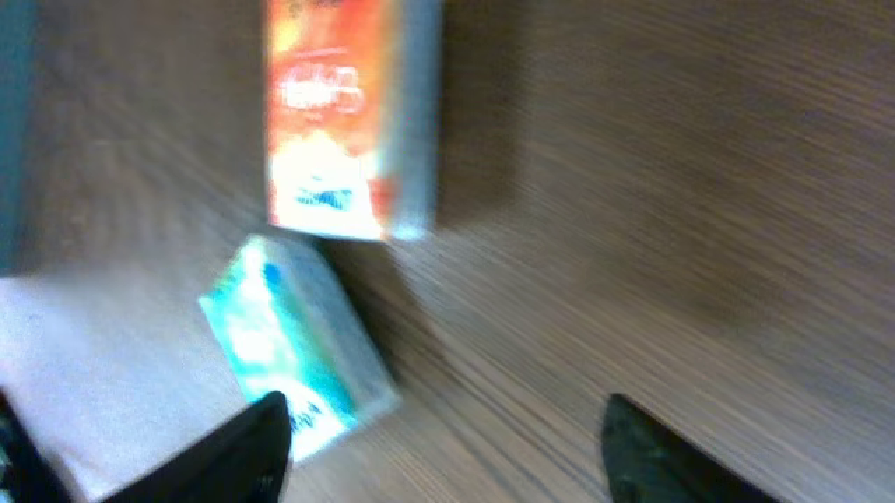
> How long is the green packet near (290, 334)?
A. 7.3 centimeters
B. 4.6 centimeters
A
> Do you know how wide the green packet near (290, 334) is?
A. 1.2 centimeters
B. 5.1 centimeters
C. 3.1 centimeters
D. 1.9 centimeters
B
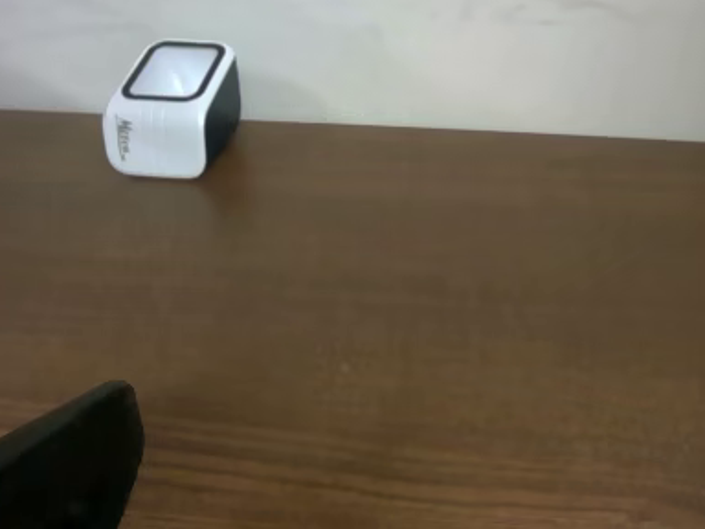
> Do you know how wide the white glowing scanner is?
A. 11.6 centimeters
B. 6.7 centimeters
A
